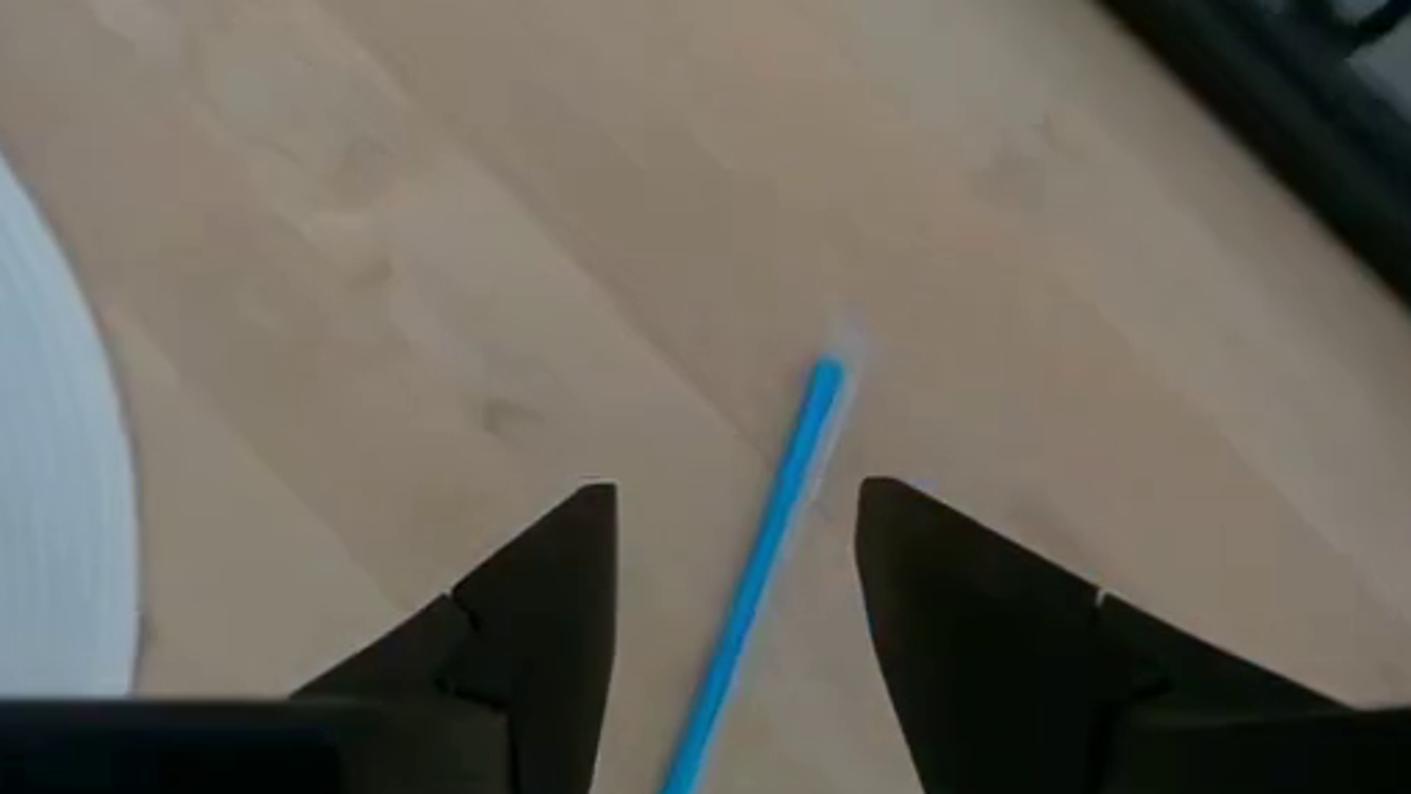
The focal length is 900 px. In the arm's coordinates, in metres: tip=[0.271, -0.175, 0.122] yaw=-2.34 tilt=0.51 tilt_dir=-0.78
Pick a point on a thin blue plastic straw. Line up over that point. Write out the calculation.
Thin blue plastic straw: at (762, 551)
Where the gripper would land: (683, 505)
Gap right in the image ≈ 0.020 m
Gap up in the image ≈ -0.012 m
Image right, in the arm's axes = (cos(yaw), sin(yaw)) = (cos(-2.34), sin(-2.34)) = (-0.696, -0.718)
Image up, in the arm's axes = (-sin(yaw), cos(yaw)) = (0.718, -0.696)
Move = gap right * image right + gap up * image up = 0.020 * (-0.696, -0.718) + (-0.012) * (0.718, -0.696) = (-0.023, -0.006) m
Goal = tip + move = (0.271, -0.175) + (-0.023, -0.006) = (0.248, -0.181) m
Length of the move = sqrt((-0.023)^2 + (-0.006)^2) = 0.024 m
Lined up before moving (within 0.02 m)? 0.024 >= 0.02, so no
